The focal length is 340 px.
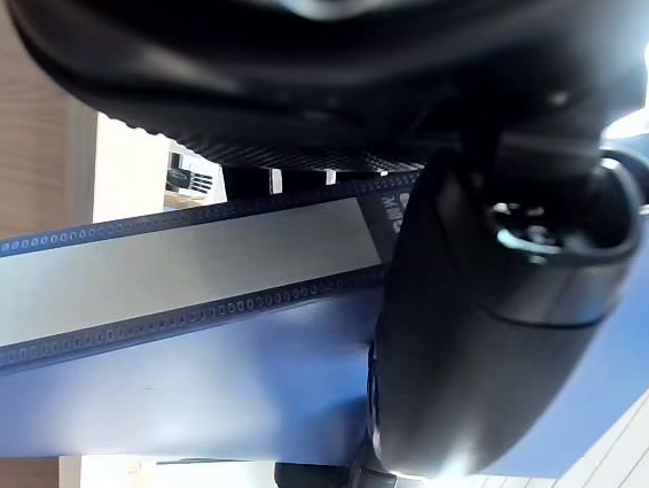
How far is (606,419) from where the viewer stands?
16.4 cm

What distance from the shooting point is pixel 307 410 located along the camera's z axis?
0.127 meters

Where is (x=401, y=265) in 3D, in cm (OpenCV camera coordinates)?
(1.4, 0.4, 6.0)

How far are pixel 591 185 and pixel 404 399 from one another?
47 mm

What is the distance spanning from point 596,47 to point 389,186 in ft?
0.185

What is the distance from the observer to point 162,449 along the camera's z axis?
0.458 feet

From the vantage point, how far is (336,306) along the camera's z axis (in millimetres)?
86

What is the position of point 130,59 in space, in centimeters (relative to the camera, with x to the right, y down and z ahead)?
(-2.5, -2.4, 4.6)

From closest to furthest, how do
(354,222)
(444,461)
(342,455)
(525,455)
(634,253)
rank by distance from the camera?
(634,253)
(444,461)
(354,222)
(342,455)
(525,455)

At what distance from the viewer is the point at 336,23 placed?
44 millimetres

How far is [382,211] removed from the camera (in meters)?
0.092

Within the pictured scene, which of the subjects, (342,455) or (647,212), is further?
(342,455)

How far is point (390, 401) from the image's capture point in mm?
68

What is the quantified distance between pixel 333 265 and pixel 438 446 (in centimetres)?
4.5

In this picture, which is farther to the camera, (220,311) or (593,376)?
(593,376)

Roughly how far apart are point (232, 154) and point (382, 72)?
0.035 m

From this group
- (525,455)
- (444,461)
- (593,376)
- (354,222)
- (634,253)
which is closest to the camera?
(634,253)

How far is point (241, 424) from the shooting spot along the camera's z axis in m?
0.130

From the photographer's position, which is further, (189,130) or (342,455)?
(342,455)

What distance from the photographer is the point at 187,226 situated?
0.325 ft

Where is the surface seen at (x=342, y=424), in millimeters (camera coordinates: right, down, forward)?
(7, 75, 140)

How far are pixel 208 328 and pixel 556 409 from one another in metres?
0.167

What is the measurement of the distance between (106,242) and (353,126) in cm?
8.4
